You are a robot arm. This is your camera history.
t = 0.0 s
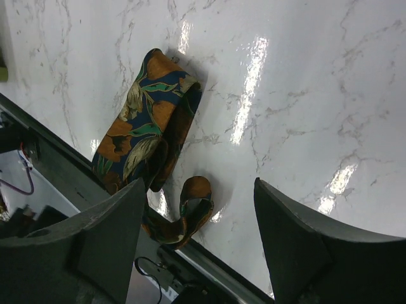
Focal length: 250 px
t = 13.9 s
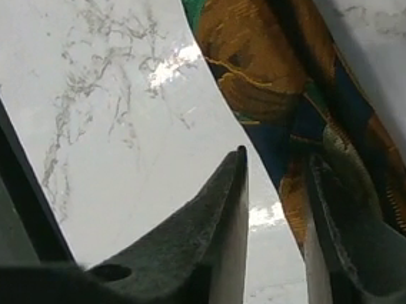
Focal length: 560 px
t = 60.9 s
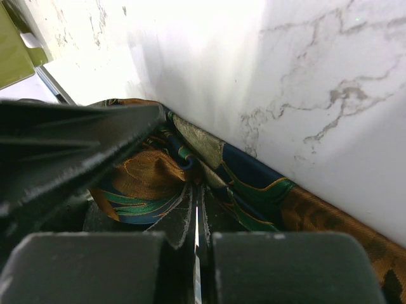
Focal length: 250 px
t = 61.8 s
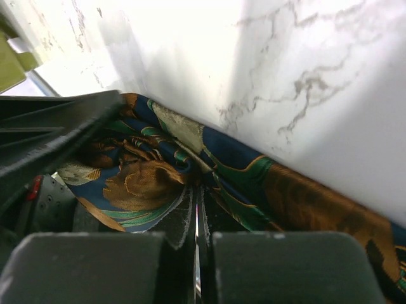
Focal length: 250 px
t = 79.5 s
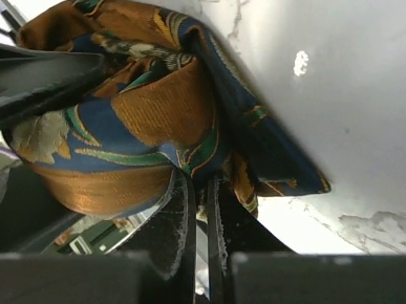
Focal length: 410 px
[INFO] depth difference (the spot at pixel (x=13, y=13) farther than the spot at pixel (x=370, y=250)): 42.3 centimetres
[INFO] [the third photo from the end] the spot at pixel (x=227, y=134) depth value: 11.1 centimetres
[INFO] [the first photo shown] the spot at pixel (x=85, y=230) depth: 7.7 centimetres
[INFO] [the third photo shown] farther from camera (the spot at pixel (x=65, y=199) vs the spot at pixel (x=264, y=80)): The spot at pixel (x=65, y=199)
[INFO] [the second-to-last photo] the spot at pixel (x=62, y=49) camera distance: 22.7 centimetres
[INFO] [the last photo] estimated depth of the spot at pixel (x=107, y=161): 13.1 centimetres
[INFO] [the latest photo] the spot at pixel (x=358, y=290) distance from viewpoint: 3.3 centimetres
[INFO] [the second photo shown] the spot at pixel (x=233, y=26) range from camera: 14.2 centimetres
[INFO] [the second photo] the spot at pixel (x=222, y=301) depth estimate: 8.1 centimetres
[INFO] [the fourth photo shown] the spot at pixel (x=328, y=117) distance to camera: 6.3 centimetres
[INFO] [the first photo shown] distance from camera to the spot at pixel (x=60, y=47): 40.8 centimetres
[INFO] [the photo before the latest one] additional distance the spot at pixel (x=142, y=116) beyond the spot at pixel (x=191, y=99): 3.7 centimetres
